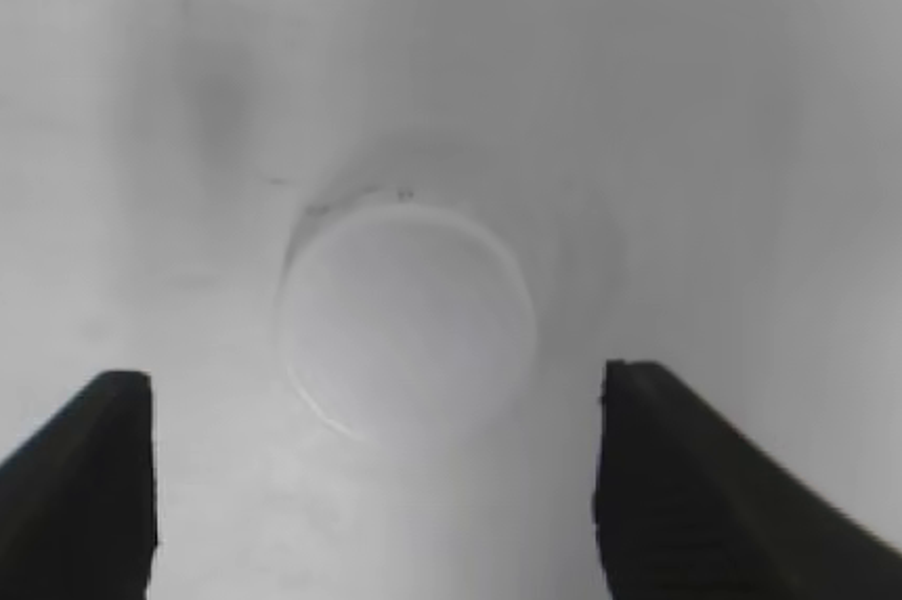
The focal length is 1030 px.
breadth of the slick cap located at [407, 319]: 1.6 in
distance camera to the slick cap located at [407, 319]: 6.3 in
